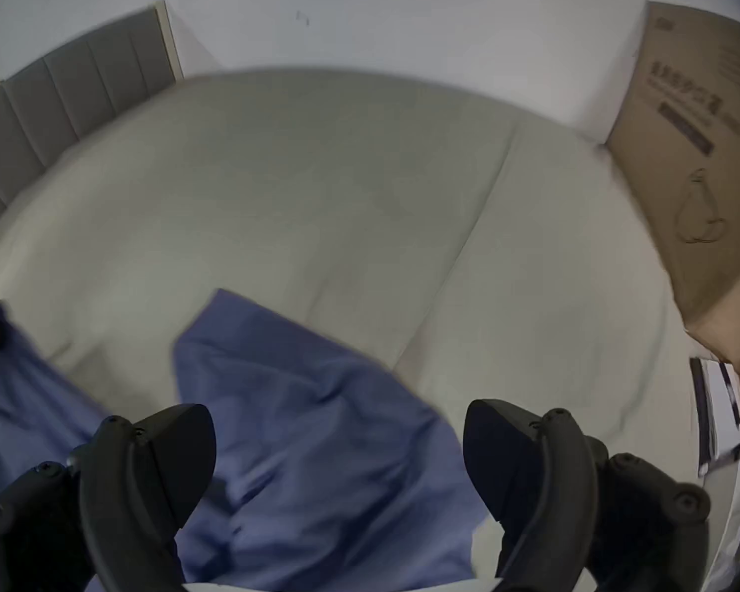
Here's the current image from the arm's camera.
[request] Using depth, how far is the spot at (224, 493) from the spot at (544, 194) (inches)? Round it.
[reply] About 18 in.
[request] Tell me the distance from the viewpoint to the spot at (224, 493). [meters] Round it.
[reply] About 0.14 m.
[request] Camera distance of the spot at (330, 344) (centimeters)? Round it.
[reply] About 20 cm.
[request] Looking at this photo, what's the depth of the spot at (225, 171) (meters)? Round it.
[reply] About 0.31 m.
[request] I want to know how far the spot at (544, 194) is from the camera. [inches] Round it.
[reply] About 13 in.
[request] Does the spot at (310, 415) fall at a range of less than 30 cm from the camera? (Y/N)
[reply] Y.
